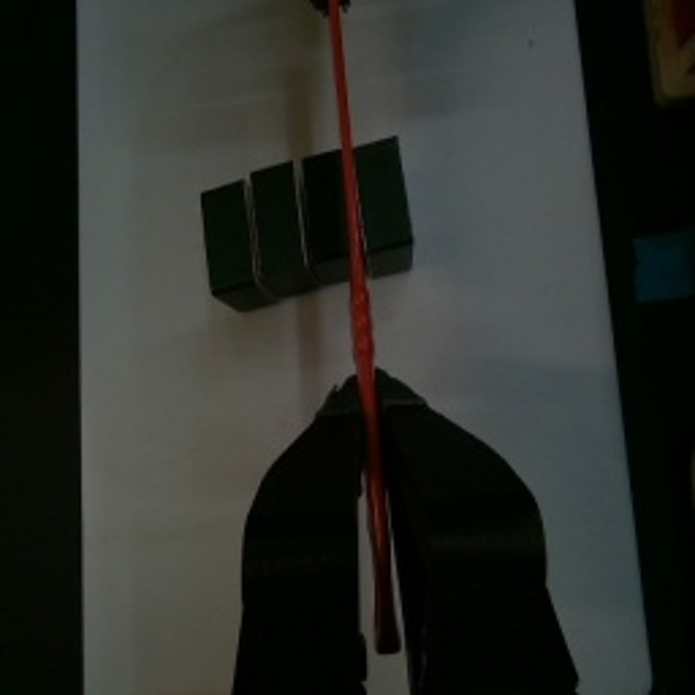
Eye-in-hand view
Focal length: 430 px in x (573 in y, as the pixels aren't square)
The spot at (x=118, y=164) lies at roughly 24.3 cm from the camera.
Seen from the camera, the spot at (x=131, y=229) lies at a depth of 23.7 cm.
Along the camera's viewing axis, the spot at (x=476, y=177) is 21.5 cm out.
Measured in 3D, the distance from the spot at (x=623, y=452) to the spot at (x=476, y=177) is 12.0 cm.
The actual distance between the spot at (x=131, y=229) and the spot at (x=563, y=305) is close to 23.1 cm.
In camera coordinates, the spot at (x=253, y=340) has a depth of 22.2 cm.
